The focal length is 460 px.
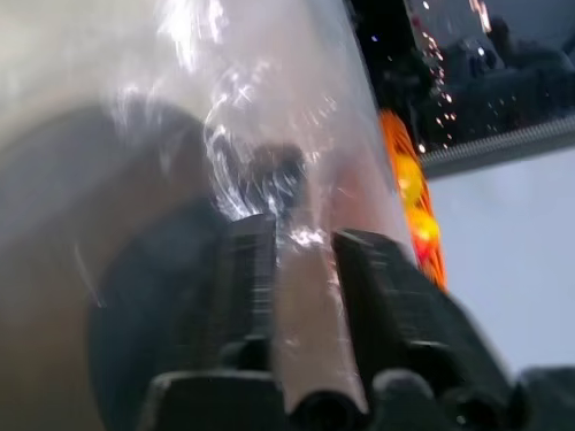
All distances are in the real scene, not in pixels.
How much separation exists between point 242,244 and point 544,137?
31.75 inches

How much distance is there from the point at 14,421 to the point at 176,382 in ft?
0.24

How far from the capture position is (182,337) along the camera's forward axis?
73mm

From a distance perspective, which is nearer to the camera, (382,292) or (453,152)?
(382,292)

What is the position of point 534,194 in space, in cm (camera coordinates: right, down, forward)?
(40.4, -3.4, 74.6)

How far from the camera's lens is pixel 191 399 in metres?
0.06

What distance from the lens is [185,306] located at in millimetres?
76

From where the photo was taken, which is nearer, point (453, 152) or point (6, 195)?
point (6, 195)

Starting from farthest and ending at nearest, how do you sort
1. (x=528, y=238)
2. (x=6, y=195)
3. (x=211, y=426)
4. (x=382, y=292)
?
(x=528, y=238) > (x=6, y=195) > (x=382, y=292) > (x=211, y=426)

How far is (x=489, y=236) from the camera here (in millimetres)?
759

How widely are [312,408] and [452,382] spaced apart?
0.02 m

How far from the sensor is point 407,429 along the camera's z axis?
54 millimetres

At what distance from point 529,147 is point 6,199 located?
808mm

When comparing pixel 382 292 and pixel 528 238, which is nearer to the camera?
pixel 382 292

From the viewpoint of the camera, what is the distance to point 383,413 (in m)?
0.06

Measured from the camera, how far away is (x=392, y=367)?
72mm

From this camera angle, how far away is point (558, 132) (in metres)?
0.75

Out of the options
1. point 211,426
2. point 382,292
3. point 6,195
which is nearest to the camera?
point 211,426

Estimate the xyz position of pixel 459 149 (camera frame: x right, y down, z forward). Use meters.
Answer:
(0.297, -0.114, 0.787)

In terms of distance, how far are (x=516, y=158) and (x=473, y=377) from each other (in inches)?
31.16

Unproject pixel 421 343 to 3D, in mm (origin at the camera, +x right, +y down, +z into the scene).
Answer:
(21, 20, 71)

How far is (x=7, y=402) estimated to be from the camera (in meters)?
0.11
